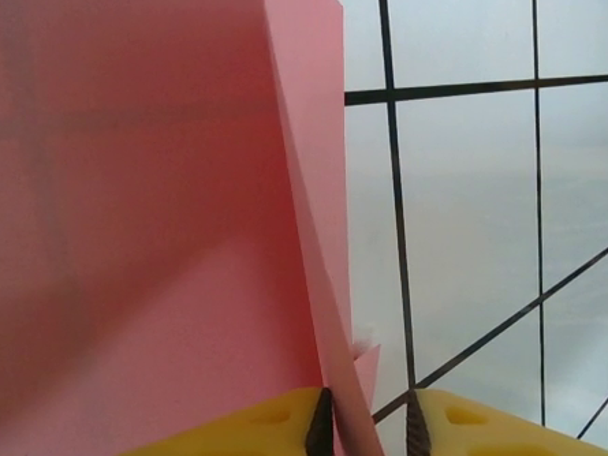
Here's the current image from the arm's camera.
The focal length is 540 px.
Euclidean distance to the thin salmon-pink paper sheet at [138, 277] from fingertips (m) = 0.055
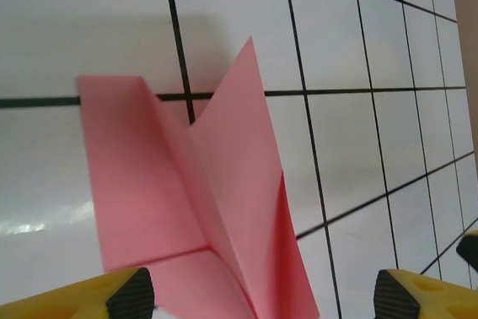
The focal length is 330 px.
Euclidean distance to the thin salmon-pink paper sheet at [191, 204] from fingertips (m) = 0.093
